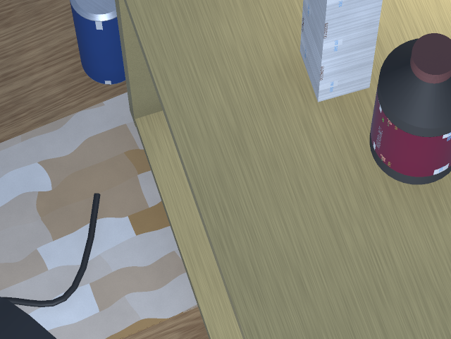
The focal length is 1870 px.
Query: How much distance lies between the can seen at column 99, row 39 and the bottle seen at column 414, row 111, point to point?
A. 0.4 metres B. 0.2 metres C. 0.1 metres D. 0.9 metres
Result: A.
Query: For this image, determine the depth of the can seen at column 99, row 39.
A. 2.4 metres B. 1.6 metres
Result: B.
Query: Which object has the greater depth, the bottle seen at column 414, row 111 or point column 220, row 324?
A. point column 220, row 324 B. the bottle seen at column 414, row 111
Result: A.
Query: Looking at this photo, what's the depth of point column 301, row 48?
A. 0.4 metres B. 2.6 metres C. 1.4 metres D. 0.7 metres
Result: C.
